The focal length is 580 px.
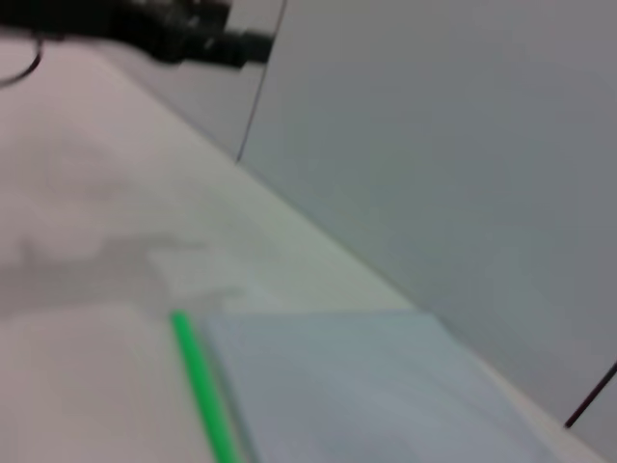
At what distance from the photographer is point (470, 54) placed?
18.67 inches

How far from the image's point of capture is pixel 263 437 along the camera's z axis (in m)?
0.348

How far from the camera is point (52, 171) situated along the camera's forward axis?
52.0cm

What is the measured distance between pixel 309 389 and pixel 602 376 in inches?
8.80

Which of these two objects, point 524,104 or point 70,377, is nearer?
point 70,377

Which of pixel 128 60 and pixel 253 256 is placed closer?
pixel 253 256

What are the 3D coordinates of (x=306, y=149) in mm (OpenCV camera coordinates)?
(-9, -87, 611)

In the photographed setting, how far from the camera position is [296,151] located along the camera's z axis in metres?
0.619

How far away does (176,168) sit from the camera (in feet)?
1.983

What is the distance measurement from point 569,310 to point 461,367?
95 mm

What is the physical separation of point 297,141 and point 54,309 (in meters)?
0.314

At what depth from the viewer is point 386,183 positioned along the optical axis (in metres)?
0.549

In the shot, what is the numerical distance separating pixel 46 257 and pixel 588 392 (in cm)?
41.5

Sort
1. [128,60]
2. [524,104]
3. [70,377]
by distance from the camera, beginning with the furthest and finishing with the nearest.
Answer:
[128,60], [524,104], [70,377]

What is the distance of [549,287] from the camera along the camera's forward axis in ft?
1.500

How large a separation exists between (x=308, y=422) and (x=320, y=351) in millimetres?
71

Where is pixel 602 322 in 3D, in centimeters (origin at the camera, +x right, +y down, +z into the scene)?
(21.1, 6.6, 43.4)

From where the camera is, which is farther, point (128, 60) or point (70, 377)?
point (128, 60)

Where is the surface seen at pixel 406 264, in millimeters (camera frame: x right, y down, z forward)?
(86, 30, 546)

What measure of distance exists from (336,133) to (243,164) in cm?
14.3

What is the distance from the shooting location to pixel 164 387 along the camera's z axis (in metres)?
0.358

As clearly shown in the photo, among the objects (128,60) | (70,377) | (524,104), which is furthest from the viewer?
(128,60)

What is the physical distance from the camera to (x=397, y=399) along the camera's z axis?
1.365 feet
